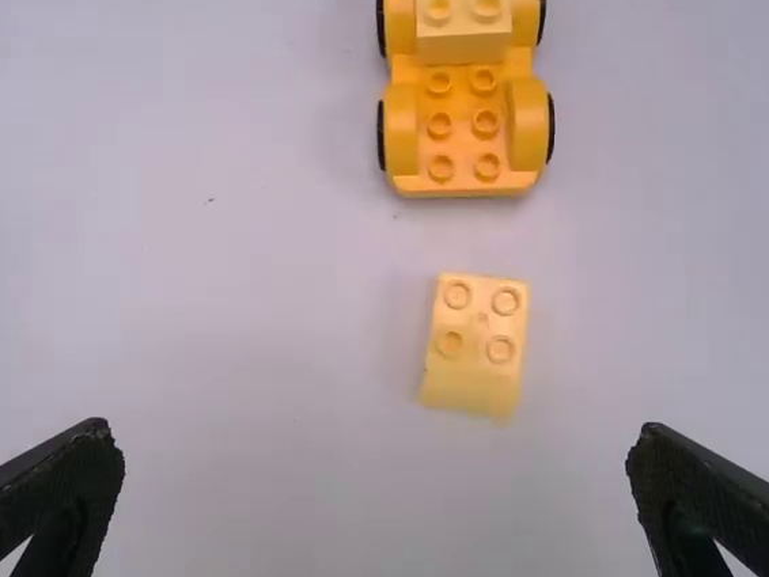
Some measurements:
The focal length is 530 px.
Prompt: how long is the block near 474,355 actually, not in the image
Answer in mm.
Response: 45 millimeters.

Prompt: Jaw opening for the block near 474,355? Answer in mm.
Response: 30 millimeters.

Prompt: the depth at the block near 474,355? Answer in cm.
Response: 17.4 centimeters.

